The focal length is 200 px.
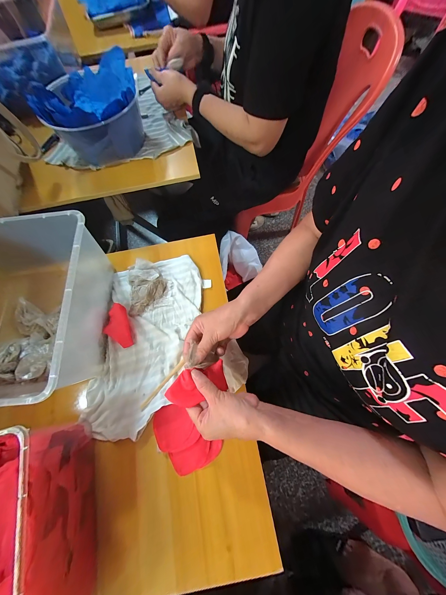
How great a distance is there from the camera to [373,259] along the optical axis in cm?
20.1

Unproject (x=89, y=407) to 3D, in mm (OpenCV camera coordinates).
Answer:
(-243, 200, 364)

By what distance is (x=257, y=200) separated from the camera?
693 millimetres

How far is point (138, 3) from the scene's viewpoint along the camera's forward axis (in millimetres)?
846

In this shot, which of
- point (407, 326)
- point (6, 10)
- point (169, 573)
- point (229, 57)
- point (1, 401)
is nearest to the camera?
point (407, 326)

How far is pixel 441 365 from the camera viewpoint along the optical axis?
0.493ft

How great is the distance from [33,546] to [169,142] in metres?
0.762

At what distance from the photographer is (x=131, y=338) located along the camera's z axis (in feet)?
1.332

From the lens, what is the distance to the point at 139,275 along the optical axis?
1.423ft

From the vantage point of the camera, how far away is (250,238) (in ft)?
3.471

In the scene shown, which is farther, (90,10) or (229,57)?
(90,10)

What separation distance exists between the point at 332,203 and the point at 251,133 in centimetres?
36.6

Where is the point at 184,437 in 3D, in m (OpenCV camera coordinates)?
(-0.067, 0.243, 0.349)

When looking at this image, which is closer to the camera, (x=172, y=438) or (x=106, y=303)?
(x=172, y=438)

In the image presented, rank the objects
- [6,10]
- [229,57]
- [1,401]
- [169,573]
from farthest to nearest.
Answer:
[6,10] → [229,57] → [169,573] → [1,401]

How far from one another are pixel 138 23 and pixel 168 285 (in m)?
1.205

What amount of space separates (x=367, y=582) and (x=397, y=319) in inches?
37.91

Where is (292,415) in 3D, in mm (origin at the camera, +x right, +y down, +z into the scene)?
(97, 164, 278)

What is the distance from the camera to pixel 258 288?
13.05 inches

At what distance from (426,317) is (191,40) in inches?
31.86

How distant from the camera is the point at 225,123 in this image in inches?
20.18

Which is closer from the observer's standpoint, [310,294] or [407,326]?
[407,326]
